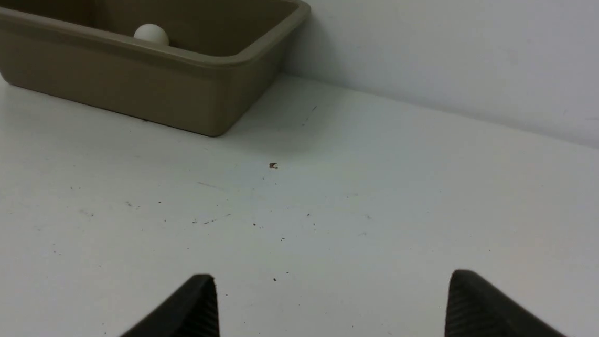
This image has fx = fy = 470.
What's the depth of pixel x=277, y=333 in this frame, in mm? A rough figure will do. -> 290
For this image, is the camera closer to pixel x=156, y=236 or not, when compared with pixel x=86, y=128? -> Yes
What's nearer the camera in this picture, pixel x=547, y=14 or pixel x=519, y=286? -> pixel x=519, y=286
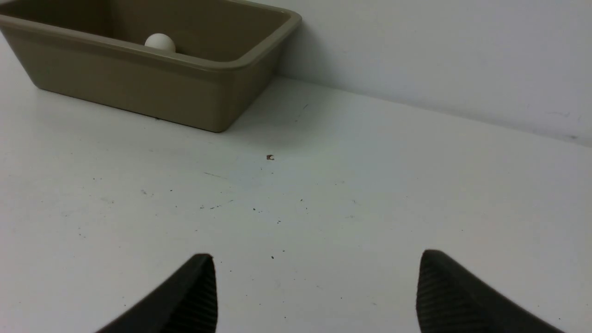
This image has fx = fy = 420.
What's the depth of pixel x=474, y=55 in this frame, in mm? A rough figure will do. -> 531
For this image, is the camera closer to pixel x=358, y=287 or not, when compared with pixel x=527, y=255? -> Yes
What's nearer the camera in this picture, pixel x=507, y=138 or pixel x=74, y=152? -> pixel x=74, y=152
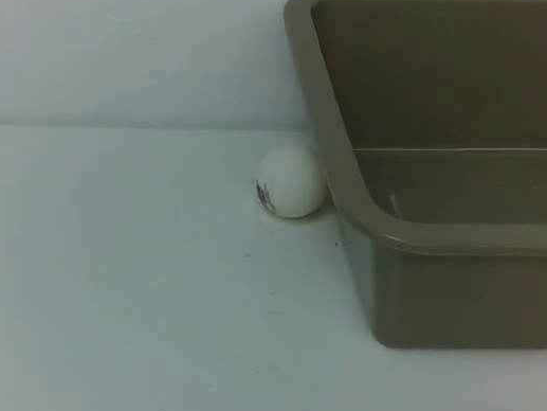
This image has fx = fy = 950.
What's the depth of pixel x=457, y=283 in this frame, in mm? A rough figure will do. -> 409
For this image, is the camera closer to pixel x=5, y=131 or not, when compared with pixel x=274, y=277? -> No
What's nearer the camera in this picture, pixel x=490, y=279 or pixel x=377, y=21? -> pixel x=490, y=279
